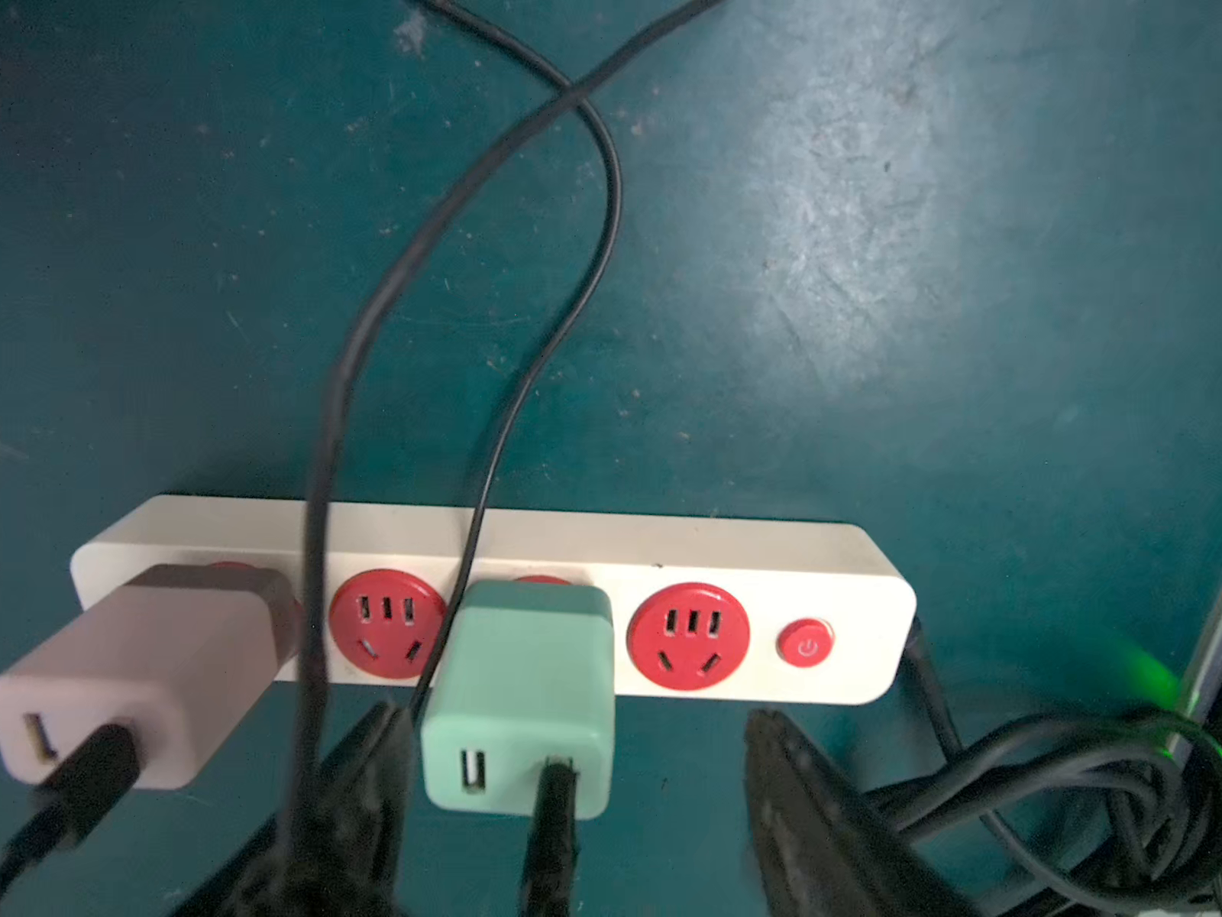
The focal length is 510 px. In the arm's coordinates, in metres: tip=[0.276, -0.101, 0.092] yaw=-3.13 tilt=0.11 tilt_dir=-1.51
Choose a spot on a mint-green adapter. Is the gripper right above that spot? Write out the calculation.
Mint-green adapter: pixel (521, 682)
Where the gripper would land: (582, 687)
Error right in the image ≈ -0.013 m
Error up in the image ≈ -0.001 m
Image right, in the arm's axes = (cos(yaw), sin(yaw)) = (cos(-3.13), sin(-3.13)) = (-1.000, -0.012)
Image up, in the arm's axes = (-sin(yaw), cos(yaw)) = (0.012, -1.000)
Move = error right × image right + error up × image up = -0.013 × (-1.000, -0.012) + (-0.001) × (0.012, -1.000) = (0.013, 0.001) m
New position = tip + move = (0.276, -0.101) + (0.013, 0.001) = (0.289, -0.100) m
Distance to move = √(0.013² + 0.001²) = 0.013 m
Lined up (within 0.02 m)? 0.013 < 0.02, so yes
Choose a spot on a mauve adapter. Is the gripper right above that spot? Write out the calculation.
Mauve adapter: pixel (147, 675)
Where the gripper would land: (582, 687)
Error right in the image ≈ -0.089 m
Error up in the image ≈ 0.003 m
Image right, in the arm's axes = (cos(yaw), sin(yaw)) = (cos(-3.13), sin(-3.13)) = (-1.000, -0.012)
Image up, in the arm's axes = (-sin(yaw), cos(yaw)) = (0.012, -1.000)
Move = error right × image right + error up × image up = -0.089 × (-1.000, -0.012) + 0.003 × (0.012, -1.000) = (0.089, -0.002) m
New position = tip + move = (0.276, -0.101) + (0.089, -0.002) = (0.365, -0.103) m
Distance to move = √(0.089² + (-0.002)²) = 0.089 m
Lined up (within 0.02 m)? 0.089 ≥ 0.02, so no
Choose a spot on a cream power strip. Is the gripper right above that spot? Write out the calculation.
Cream power strip: pixel (729, 556)
Where the gripper would land: (582, 687)
Error right in the image ≈ 0.043 m
Error up in the image ≈ -0.001 m
Image right, in the arm's axes = (cos(yaw), sin(yaw)) = (cos(-3.13), sin(-3.13)) = (-1.000, -0.012)
Image up, in the arm's axes = (-sin(yaw), cos(yaw)) = (0.012, -1.000)
Move = error right × image right + error up × image up = 0.043 × (-1.000, -0.012) + (-0.001) × (0.012, -1.000) = (-0.043, 0.000) m
New position = tip + move = (0.276, -0.101) + (-0.043, 0.000) = (0.233, -0.101) m
Distance to move = √((-0.043)² + 0.000²) = 0.043 m
Lined up (within 0.02 m)? 0.043 ≥ 0.02, so no
